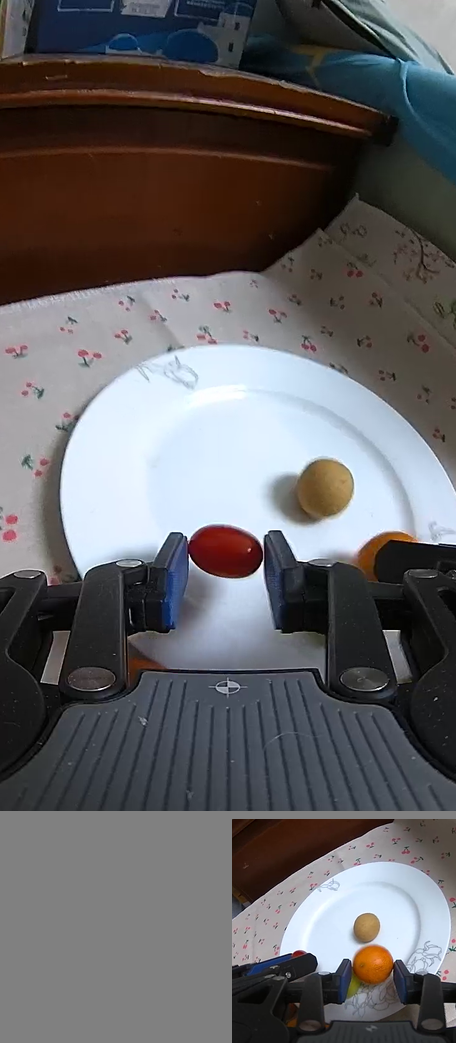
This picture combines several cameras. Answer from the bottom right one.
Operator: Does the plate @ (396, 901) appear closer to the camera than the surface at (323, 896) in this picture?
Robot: Yes
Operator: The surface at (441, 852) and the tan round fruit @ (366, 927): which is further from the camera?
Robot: The surface at (441, 852)
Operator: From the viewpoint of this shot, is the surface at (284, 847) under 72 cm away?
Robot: Yes
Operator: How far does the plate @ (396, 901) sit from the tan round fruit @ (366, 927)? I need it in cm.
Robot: 5.3 cm
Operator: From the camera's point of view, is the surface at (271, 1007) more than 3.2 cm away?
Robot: Yes
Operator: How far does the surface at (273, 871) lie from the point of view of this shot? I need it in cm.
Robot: 41.0 cm
